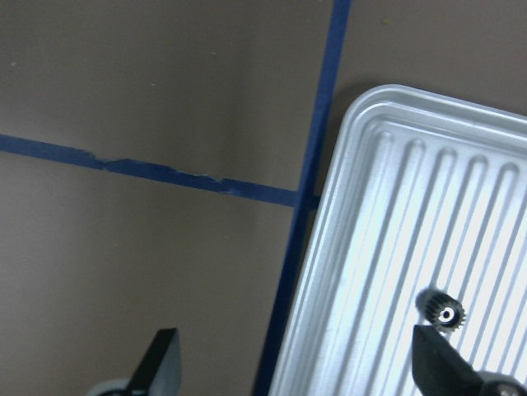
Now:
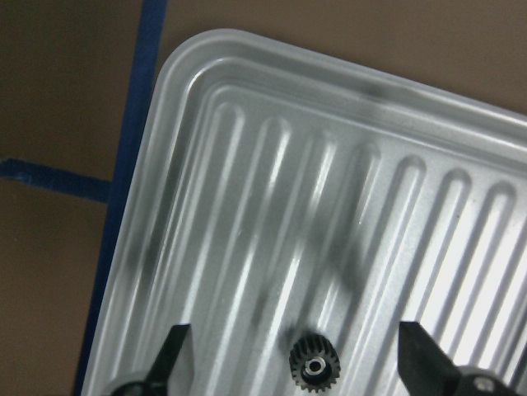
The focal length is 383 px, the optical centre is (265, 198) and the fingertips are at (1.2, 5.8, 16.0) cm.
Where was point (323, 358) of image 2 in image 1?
[452, 308]
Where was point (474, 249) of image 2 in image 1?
out of view
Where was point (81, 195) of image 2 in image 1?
[276, 202]
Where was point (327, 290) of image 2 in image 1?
[449, 263]
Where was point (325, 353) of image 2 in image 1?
[454, 305]
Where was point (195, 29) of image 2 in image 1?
[361, 83]
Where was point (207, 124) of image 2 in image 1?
[368, 149]
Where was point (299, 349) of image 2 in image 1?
[434, 303]
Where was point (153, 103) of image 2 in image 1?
[339, 136]
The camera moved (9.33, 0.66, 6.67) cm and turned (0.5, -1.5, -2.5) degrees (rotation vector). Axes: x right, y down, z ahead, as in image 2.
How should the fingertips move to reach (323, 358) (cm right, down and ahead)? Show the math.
Match in image 1: (452, 308)
Lens distortion: small
With the camera's turn undone = (452, 308) rotated by (-0.5, 1.5, 2.5) degrees = (460, 322)
Disparity in x = 460 - 323 = 137 px
Pixels from centre = 460 - 265 = 195 px
Depth = (focal length · move right - pixels from centre · move ahead) / disparity = (383 · 9.33 - 195 · 6.67) / 137 = (3573.39 - 1300.65) / 137 = 2272.74 / 137 = 16.6 cm
Right of the camera = (x - centre x) · depth / focal length = (323 - 265) · 16.6 / 383 = 2.5 cm
Down from the camera = (y - centre y) · depth / focal length = (358 - 198) · 16.6 / 383 = 6.9 cm
From the fingertips = (right, down, depth) - fingertips = (2.5, 6.9, 16.6) - (1.2, 5.8, 16.0) = (1.3, 1.1, 0.6) cm
Would closing now pinch that exact spot? maybe
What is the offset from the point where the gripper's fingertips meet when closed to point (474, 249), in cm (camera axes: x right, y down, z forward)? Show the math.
Match in image 1: out of view, so can't triangulate
Depth ≈ 16.7 cm
Right of the camera = (x - centre x) · depth / focal length = (474 - 265) · 16.7 / 383 = 9.1 cm
Down from the camera = (y - centre y) · depth / focal length = (249 - 198) · 16.7 / 383 = 2.2 cm
From the fingertips = (right, down, depth) - fingertips = (9.1, 2.2, 16.7) - (1.2, 5.8, 16.0) = (7.9, -3.6, 0.7) cm
Would closing now pinch that exact spot? no
